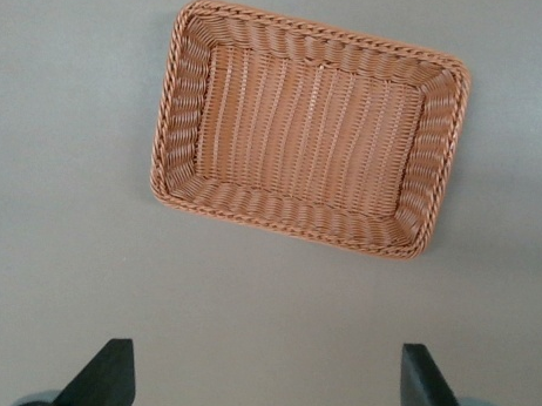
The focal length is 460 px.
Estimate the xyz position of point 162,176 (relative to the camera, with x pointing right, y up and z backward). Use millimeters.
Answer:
(-130, 32, -554)

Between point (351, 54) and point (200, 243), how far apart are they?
0.315 metres

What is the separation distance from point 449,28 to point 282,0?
0.694 ft

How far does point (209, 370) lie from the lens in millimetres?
661

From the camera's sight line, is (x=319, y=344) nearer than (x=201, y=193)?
No

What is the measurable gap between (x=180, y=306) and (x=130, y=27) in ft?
1.242

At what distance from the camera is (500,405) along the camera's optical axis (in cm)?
62.9

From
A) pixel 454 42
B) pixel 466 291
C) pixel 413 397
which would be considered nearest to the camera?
pixel 413 397

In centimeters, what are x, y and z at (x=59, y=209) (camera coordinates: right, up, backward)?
(-29.0, -0.9, -63.9)

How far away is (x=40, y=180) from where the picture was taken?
2.079ft

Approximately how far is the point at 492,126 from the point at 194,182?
0.390m

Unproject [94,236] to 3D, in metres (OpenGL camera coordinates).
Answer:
(-0.243, -0.046, -0.641)

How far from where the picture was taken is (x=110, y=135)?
61.3 centimetres

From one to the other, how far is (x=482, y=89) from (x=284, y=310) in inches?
15.42

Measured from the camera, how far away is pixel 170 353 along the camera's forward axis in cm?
66.2

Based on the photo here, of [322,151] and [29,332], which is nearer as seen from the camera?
[322,151]

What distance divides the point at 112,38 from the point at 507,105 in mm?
512

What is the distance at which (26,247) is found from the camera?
653 mm

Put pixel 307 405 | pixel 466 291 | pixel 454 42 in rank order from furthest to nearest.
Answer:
pixel 307 405 > pixel 466 291 > pixel 454 42

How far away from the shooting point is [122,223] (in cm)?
63.4

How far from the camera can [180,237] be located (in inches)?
24.80

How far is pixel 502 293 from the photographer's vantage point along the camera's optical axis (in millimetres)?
601
